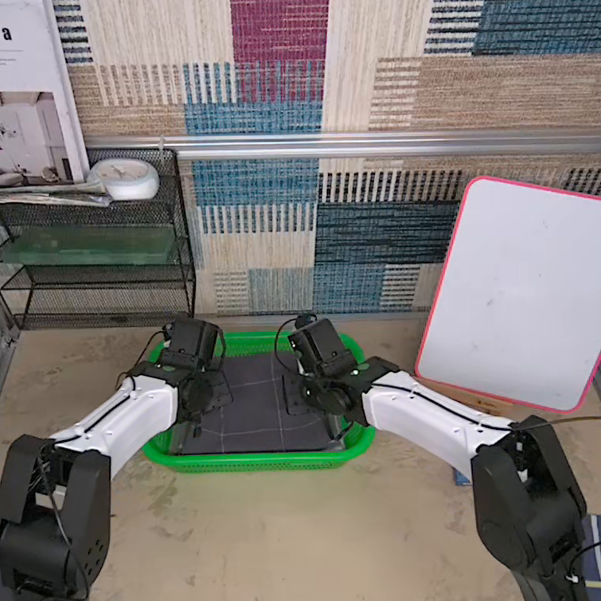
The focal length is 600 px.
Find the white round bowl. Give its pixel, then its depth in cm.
(124, 179), 91.0 cm
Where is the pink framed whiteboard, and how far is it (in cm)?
(537, 278), 94.0 cm
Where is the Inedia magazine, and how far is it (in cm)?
(17, 124), 84.6 cm
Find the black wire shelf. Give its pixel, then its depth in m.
(125, 263), 0.948 m
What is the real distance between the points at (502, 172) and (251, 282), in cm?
49.3
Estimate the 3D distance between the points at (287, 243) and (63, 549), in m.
0.763
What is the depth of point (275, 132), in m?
0.961
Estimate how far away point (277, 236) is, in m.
1.126
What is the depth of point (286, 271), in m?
1.183
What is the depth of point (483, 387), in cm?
102.9
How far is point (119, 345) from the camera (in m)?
1.211
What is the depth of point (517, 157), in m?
1.006
